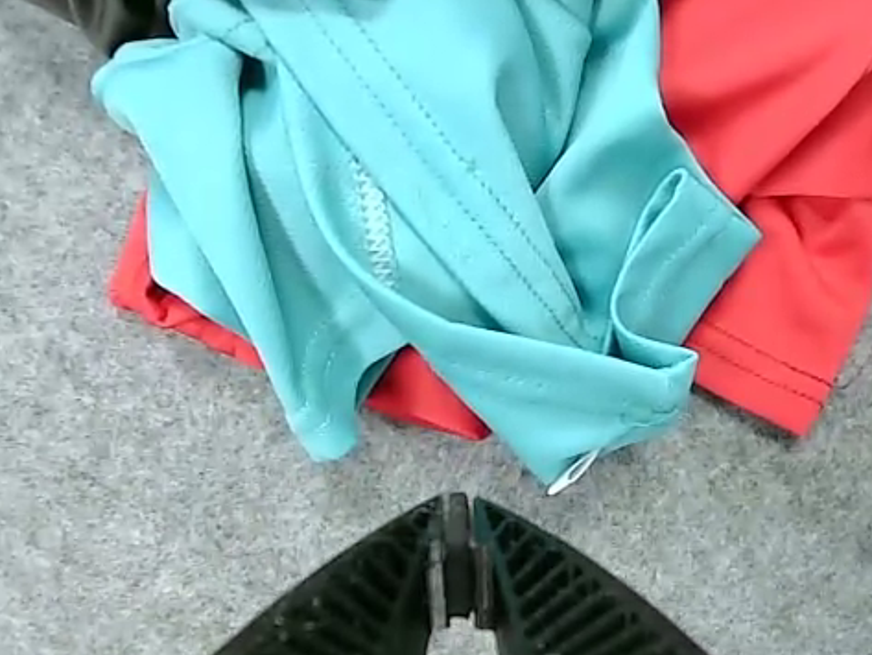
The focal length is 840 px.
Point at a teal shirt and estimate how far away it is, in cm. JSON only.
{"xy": [436, 161], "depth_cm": 18.2}
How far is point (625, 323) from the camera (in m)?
0.214
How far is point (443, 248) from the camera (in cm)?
18.8
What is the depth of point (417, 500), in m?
0.251
